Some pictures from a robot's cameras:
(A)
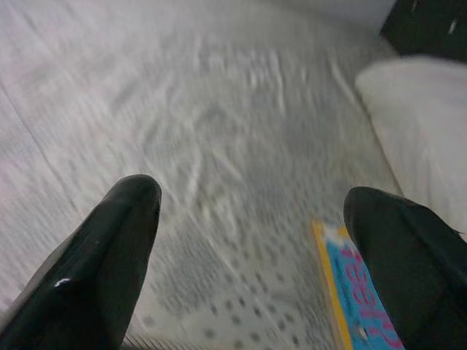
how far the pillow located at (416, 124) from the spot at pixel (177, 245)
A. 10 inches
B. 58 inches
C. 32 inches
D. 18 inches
D
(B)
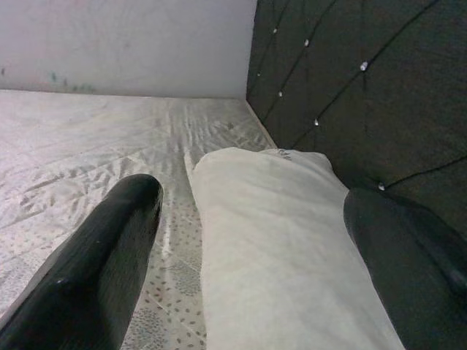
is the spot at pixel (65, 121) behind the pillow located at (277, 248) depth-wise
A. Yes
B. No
A
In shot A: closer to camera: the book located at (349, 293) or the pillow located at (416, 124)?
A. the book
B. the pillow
A
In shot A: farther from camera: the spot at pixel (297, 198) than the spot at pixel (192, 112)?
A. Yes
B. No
B
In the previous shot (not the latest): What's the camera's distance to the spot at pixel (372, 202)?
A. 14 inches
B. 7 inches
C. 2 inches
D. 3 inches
D
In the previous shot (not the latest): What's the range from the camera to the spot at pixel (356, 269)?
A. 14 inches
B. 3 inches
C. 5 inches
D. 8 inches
A
